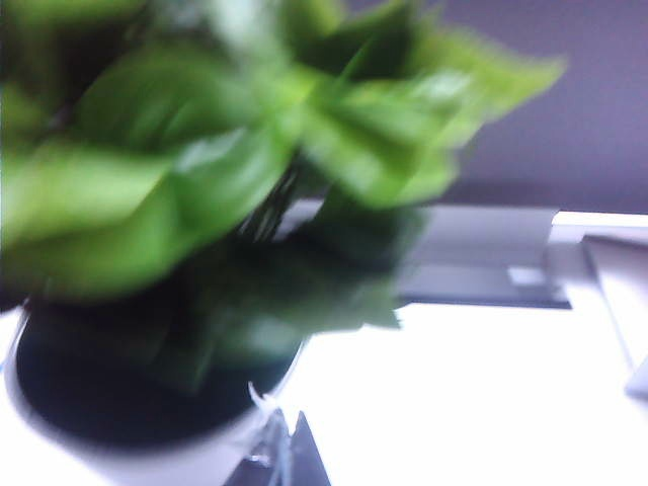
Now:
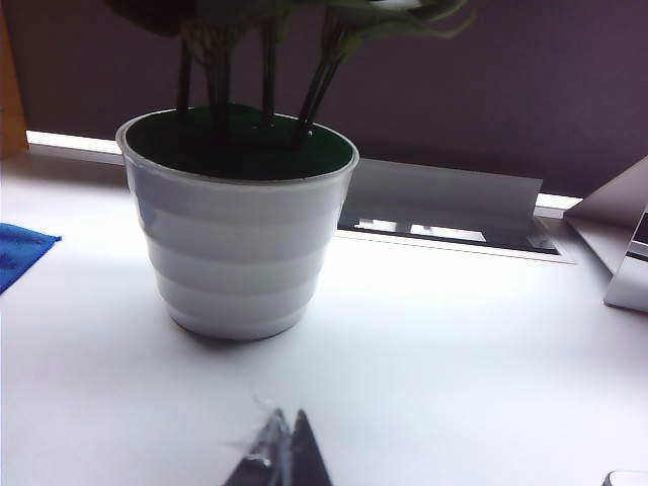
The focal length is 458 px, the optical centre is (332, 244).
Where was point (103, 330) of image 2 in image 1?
out of view
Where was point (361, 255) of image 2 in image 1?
[342, 344]
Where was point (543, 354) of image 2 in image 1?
out of view
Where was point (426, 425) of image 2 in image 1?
out of view
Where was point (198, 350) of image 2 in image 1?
out of view
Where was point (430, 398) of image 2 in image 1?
out of view
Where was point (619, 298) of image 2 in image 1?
[637, 391]
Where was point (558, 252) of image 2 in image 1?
[571, 307]
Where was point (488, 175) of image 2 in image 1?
[491, 210]
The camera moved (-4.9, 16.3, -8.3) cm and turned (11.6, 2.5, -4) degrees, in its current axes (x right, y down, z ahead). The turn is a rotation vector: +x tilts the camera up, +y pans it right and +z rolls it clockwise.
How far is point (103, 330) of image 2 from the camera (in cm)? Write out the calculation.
In image 1: out of view, so can't triangulate
Depth ≈ 33.6 cm
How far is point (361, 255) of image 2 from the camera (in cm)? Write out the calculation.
In image 1: (342, 344)
Lens distortion: small
Without the rotation = (342, 344) rotated by (-11.6, -2.5, 4) degrees = (311, 447)
Shift in y = 447 - 255 = 192 px
Pixels from centre = 447 - 244 = 203 px
Depth = (focal length · move down - pixels from centre · move ahead) / shift = (458 · 16.3 - 203 · (-8.3)) / 192 = (7465.4 - (-1684.9)) / 192 = 9150.3 / 192 = 47.7 cm
